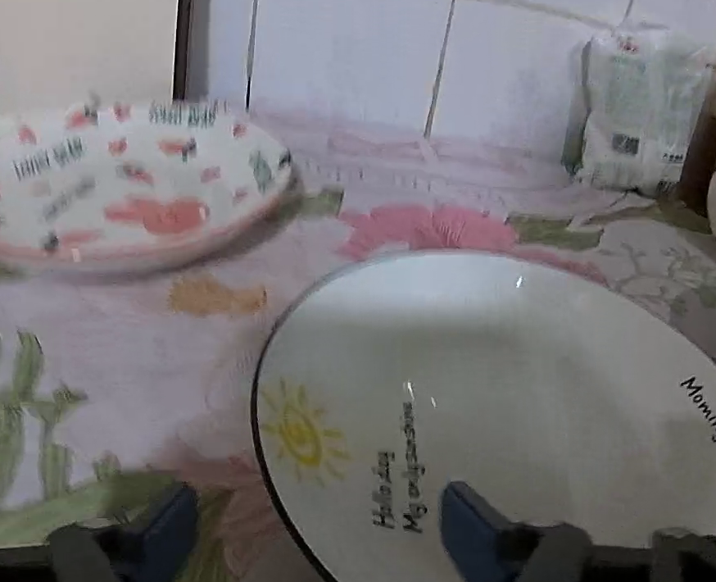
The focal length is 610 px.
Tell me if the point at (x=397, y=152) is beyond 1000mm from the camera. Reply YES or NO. NO
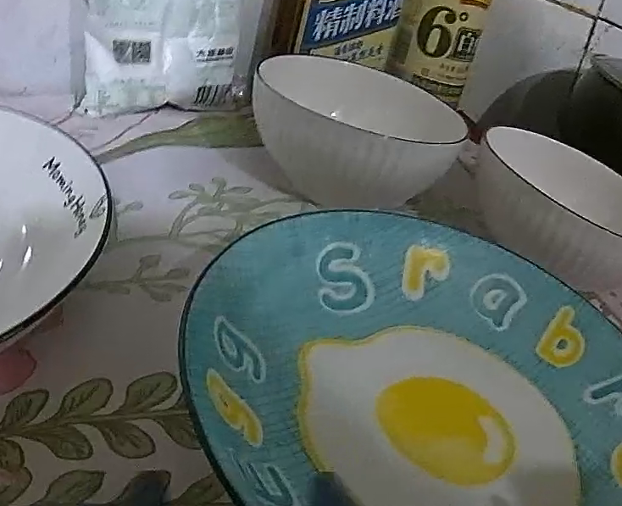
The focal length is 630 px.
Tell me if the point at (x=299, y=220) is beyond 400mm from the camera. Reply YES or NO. NO
